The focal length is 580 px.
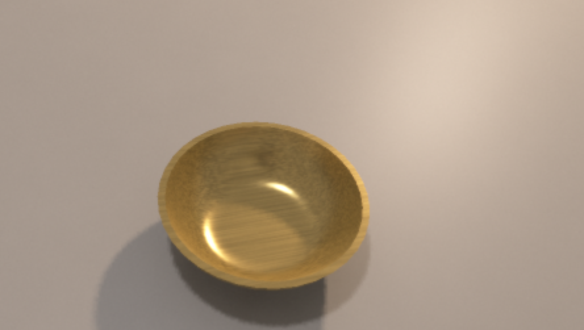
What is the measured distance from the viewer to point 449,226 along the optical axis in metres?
0.279

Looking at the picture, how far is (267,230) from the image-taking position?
25.8 centimetres

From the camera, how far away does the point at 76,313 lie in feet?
0.732

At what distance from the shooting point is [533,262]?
0.889ft

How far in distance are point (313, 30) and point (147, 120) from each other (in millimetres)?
131

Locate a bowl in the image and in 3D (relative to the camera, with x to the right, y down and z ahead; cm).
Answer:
(263, 205), at (-1.3, 1.9, 26.7)

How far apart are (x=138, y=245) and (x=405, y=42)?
0.221m

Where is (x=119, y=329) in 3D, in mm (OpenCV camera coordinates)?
(-67, 63, 221)

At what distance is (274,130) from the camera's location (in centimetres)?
27.1

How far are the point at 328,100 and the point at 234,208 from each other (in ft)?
0.321

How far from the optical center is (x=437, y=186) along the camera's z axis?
0.969ft

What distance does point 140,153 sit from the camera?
11.16 inches

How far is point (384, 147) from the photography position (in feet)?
1.014

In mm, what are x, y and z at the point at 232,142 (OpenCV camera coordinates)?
(-28, -10, 269)
